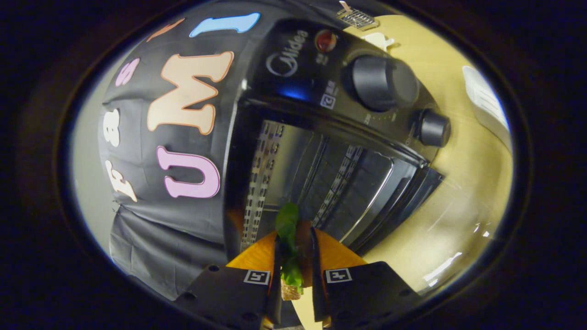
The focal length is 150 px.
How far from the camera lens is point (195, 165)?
1.710 feet

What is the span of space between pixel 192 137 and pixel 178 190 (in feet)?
1.035

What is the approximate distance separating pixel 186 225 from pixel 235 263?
861mm

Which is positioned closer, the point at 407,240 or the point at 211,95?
the point at 407,240

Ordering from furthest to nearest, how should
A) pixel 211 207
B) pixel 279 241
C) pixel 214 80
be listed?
pixel 211 207 > pixel 214 80 > pixel 279 241

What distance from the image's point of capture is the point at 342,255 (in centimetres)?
8.2

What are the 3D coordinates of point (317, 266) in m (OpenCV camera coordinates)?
(0.012, 0.064, 0.071)

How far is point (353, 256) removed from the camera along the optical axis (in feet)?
0.258

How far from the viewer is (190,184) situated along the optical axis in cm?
55.2

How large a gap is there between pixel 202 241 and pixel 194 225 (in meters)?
0.127

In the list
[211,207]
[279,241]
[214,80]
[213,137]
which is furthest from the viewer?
[211,207]

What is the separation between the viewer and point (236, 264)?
7.1 cm

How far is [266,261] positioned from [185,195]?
71.7 centimetres

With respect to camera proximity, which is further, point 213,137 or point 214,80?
point 213,137

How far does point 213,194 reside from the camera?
2.022 feet

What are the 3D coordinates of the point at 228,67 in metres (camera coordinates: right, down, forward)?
(-0.244, -0.420, 0.363)

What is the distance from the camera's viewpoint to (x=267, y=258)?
0.269ft

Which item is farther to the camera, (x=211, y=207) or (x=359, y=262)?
(x=211, y=207)

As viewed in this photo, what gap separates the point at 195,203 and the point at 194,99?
0.542 metres

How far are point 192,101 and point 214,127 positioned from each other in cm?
15.4

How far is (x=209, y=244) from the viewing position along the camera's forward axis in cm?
65.7

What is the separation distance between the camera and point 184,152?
1.559ft

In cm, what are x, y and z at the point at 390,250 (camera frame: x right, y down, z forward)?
(13.6, 13.2, 15.7)
